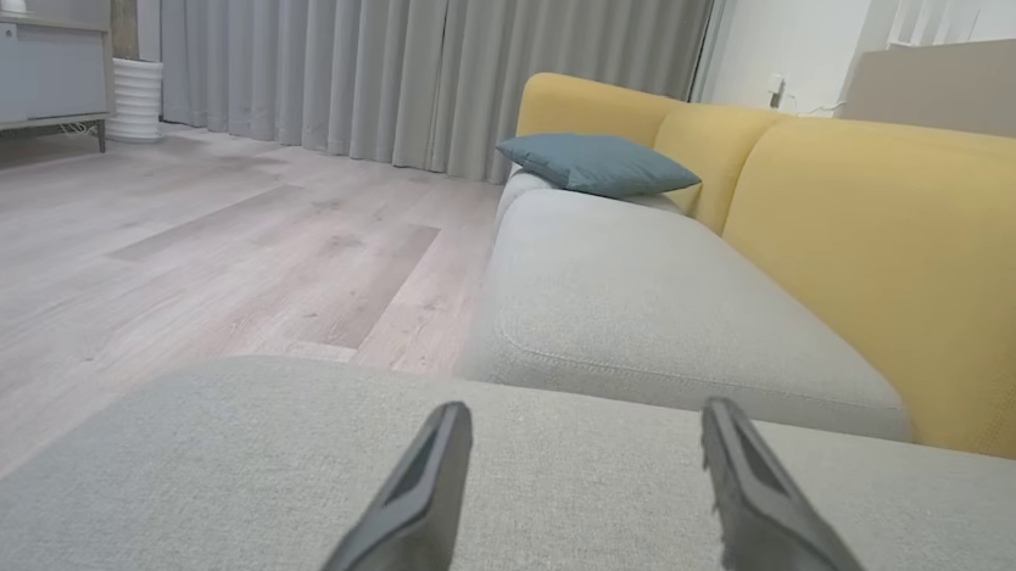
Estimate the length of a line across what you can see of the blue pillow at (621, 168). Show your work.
Real span: about 64.1 cm
Opposite edges: (497, 146), (698, 182)
Apparent span = sqrt((698 - 497)^2 + (182 - 146)^2) = 204 px
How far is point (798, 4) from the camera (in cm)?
218.8
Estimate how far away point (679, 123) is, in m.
2.381
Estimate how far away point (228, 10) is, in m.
3.205
